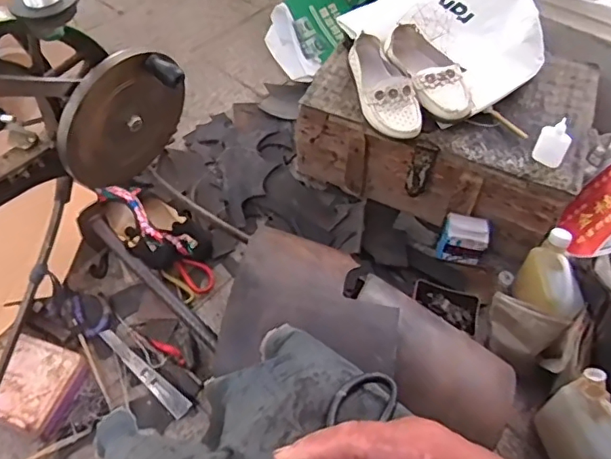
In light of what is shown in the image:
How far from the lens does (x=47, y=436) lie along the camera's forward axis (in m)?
0.819

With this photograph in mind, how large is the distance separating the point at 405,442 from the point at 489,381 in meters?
0.493

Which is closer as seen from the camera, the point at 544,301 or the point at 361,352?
the point at 361,352

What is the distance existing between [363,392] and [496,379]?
321 millimetres

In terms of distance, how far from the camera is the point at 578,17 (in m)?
0.938

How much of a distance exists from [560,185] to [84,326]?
2.600ft

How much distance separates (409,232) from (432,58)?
0.326 m

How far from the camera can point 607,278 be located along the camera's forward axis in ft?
2.433

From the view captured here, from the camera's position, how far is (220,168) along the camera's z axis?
3.576 feet

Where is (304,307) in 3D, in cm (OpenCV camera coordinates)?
(-0.1, 9.9, 72.9)

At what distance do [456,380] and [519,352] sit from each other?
7.05 inches

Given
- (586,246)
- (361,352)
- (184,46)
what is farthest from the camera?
(184,46)

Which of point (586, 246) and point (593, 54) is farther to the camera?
point (593, 54)

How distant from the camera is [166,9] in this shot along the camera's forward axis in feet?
4.838

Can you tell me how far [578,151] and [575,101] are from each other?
10.2 centimetres

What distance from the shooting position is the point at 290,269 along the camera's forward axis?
0.776 meters

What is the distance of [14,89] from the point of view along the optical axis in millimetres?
465

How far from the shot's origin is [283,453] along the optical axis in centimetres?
29.1

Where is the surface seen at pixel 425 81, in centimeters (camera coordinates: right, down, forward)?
(20.0, -25.0, 86.2)

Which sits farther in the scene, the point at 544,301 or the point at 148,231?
the point at 148,231

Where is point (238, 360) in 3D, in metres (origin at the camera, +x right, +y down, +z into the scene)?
(-0.088, 0.165, 0.728)

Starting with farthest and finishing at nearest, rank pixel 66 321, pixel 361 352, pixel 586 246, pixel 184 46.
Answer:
pixel 184 46 > pixel 66 321 > pixel 586 246 > pixel 361 352

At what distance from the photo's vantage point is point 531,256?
0.857 m
